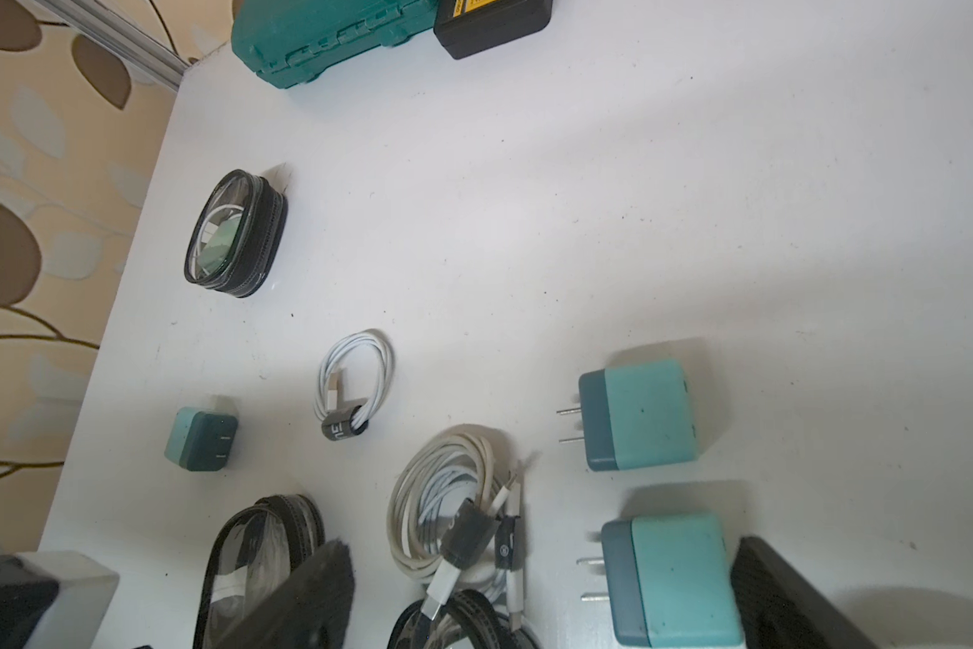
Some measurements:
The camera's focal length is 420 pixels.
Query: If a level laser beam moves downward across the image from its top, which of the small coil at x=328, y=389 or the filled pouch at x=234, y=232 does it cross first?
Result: the filled pouch
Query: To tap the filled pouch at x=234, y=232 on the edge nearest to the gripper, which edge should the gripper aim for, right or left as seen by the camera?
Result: right
